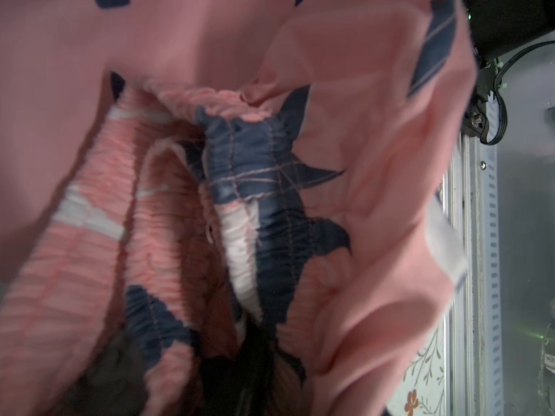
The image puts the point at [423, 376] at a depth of 7.2 inches.
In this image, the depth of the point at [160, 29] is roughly 3.5 inches.
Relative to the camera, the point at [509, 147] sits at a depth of 11.7 inches.
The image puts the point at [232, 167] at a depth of 2.7 inches.
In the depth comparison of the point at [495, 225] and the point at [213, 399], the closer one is the point at [213, 399].
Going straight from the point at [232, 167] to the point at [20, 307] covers 2.6 inches.
